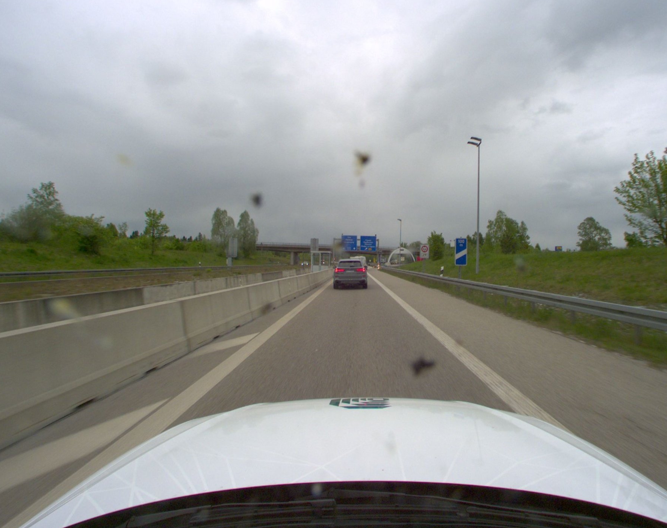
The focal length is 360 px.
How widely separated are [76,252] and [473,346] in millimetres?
43967

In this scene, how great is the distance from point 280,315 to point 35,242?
139 ft

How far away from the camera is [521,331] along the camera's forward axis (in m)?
7.67

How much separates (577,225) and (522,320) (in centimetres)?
8180

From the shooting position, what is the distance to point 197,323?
6.97m

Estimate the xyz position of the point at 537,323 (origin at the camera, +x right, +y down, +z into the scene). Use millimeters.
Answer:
(5006, 1432, 8658)

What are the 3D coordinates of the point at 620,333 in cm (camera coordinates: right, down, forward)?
(546, 129, 661)

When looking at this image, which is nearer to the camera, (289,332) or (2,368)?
(2,368)

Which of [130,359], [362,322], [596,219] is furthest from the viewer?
[596,219]

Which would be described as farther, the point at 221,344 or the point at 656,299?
the point at 656,299

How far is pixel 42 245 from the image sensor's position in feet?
125

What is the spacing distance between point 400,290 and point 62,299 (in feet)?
47.2

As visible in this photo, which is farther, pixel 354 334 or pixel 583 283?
pixel 583 283

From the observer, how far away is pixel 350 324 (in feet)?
29.4

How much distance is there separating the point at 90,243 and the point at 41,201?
39.0 feet

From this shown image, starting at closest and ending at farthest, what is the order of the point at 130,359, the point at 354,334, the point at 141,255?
the point at 130,359 < the point at 354,334 < the point at 141,255

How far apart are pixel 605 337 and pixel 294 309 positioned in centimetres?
832

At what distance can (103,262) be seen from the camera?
38.6m

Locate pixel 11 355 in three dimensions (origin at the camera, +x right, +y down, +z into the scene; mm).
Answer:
(-2857, 807, 3444)

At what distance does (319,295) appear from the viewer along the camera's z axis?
16617 mm

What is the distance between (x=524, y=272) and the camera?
20927 mm

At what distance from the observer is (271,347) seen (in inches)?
262

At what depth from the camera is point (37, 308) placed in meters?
7.60
